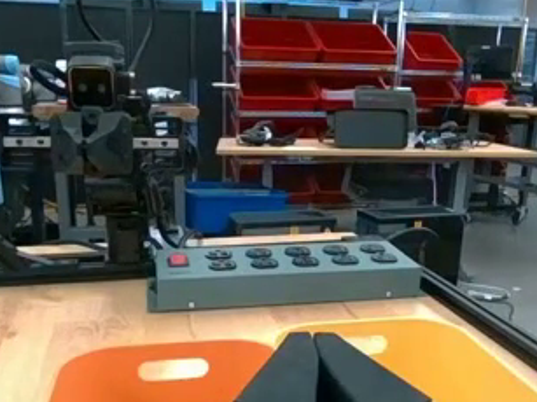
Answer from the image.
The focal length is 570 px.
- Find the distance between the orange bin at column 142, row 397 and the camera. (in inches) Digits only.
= 15
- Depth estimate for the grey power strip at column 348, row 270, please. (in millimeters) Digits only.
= 663
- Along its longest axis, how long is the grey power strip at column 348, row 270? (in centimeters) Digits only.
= 31
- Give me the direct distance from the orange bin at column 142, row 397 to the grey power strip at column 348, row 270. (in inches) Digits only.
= 14
